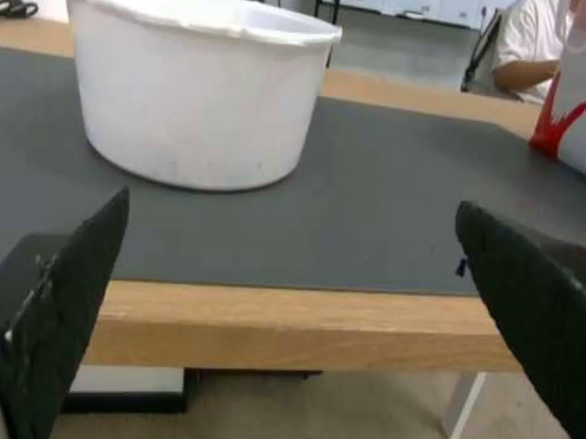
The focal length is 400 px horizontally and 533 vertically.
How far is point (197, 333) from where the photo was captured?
201mm

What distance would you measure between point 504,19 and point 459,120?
5.516 ft

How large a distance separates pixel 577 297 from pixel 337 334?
0.150 meters

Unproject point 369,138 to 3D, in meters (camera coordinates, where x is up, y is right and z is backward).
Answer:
(0.075, 0.093, -0.494)

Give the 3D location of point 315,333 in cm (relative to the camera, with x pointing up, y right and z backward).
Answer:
(-4.7, 1.2, -22.0)

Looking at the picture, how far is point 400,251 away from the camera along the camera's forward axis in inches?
11.76

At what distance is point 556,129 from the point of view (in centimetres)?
55.6

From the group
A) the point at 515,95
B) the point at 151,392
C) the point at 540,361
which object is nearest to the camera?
the point at 540,361

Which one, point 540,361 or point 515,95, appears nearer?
point 540,361

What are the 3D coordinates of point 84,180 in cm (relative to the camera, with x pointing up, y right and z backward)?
(2.1, -15.2, -27.5)

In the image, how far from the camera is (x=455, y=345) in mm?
252

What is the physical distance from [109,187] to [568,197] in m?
0.483

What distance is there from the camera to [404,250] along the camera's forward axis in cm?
30.2

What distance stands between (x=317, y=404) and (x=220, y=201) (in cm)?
104.8

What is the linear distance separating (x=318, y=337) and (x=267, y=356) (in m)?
0.029

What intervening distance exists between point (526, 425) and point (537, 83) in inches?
45.00

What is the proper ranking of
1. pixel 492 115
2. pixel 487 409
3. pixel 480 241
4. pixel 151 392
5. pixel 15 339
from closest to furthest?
pixel 15 339, pixel 480 241, pixel 492 115, pixel 151 392, pixel 487 409

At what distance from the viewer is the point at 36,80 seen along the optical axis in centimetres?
41.2

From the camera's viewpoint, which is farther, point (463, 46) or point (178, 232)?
point (463, 46)

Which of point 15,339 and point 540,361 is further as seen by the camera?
point 540,361

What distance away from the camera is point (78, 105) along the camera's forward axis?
379 millimetres

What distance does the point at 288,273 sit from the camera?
0.817 feet

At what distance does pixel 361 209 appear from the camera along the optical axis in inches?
13.30
